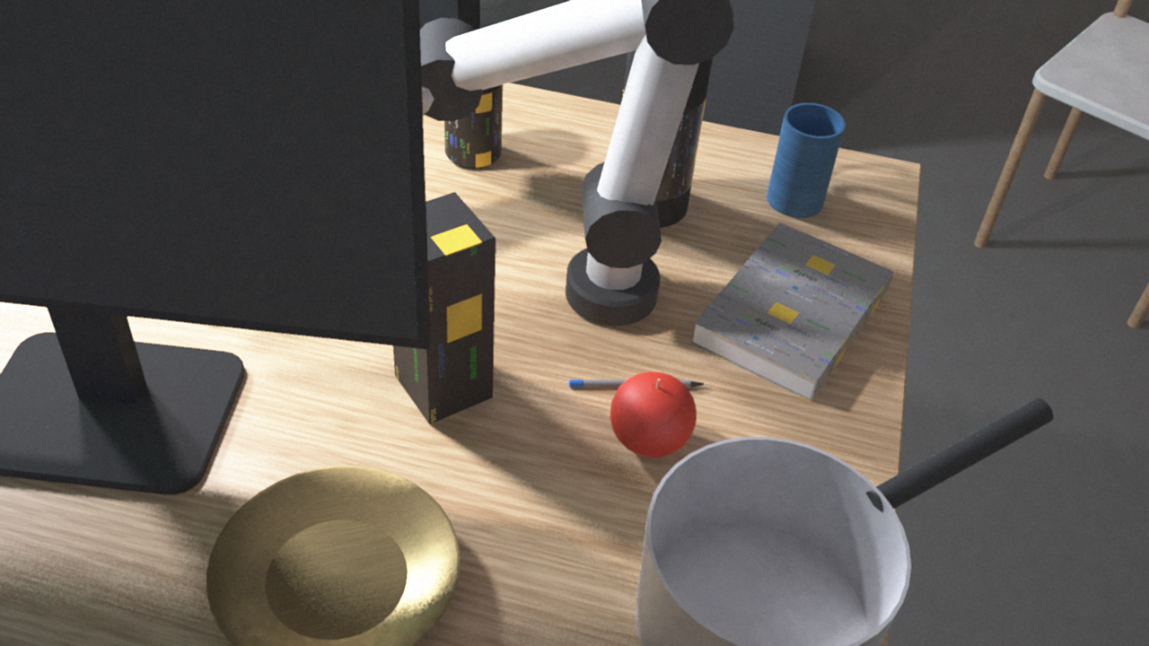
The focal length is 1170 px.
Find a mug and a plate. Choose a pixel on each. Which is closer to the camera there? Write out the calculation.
Mug: pixel (804, 160), depth ≈ 129.1 cm
Plate: pixel (334, 563), depth ≈ 97.3 cm
Compare the depths: 97.3 < 129.1
Closer: plate
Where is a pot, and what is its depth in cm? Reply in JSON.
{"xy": [788, 541], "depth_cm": 101.7}
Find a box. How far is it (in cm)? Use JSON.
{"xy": [454, 315], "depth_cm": 101.2}
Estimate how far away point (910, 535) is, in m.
2.15
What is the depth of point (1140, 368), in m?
2.50
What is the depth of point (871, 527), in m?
0.94
